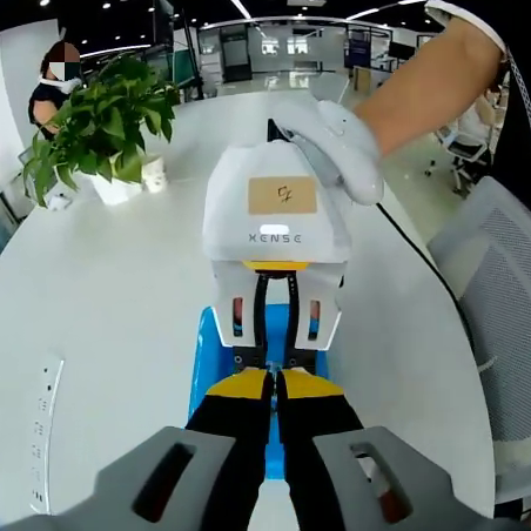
Which way does the blue container @ (214, 360) have to go in the picture to reach the tan label? Up or down?
Answer: up
Judging by depth from the camera, is the tan label closer or farther than the blue container @ (214, 360)?
Answer: closer
